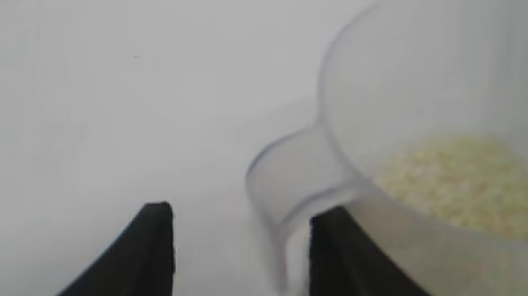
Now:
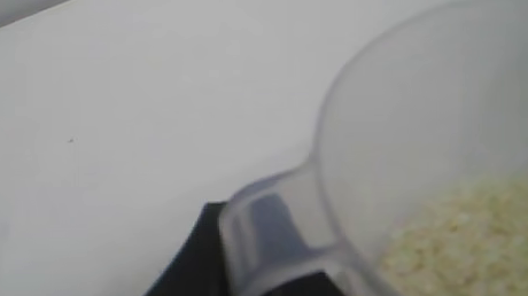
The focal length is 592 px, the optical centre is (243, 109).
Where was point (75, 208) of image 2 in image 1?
[139, 114]
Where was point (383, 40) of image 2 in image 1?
[420, 2]
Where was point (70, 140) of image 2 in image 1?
[135, 60]
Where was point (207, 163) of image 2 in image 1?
[255, 89]
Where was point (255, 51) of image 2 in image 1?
[303, 0]
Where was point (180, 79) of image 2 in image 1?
[234, 18]
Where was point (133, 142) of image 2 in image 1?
[191, 67]
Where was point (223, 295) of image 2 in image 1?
on the gripper
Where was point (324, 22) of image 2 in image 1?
out of view
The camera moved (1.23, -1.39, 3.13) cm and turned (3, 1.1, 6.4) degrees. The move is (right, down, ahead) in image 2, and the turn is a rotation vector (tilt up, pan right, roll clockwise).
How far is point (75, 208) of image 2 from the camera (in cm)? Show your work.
Same point in image 1: (139, 114)
Lens distortion: small
Corrected for the turn = (139, 114) rotated by (-3, -1.1, -6.4) degrees = (130, 157)
Parallax in x = 130 − 75 = 55 px
Pixels from centre = 130 − 243 = -113 px
Depth = (focal length × move right − pixels from centre × move ahead) ÷ parallax = (592 × 1.23 − (-113) × 3.13) ÷ 55 = (728.16 − (-353.69)) ÷ 55 = 1081.85 ÷ 55 = 19.7 cm
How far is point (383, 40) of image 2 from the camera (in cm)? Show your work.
Same point in image 1: (420, 2)
Lens distortion: small
Corrected for the turn = (420, 2) rotated by (-3, -1.1, -6.4) degrees = (395, 16)
Parallax in y = 16 − 40 = -24 px
Pixels from centre = 16 − 109 = -93 px
Depth = (focal length × move down − pixels from centre × move ahead) ÷ parallax = (592 × (-1.39) − (-93) × 3.13) ÷ (-24) = (-822.88 − (-291.09)) ÷ (-24) = -531.79 ÷ (-24) = 22.2 cm
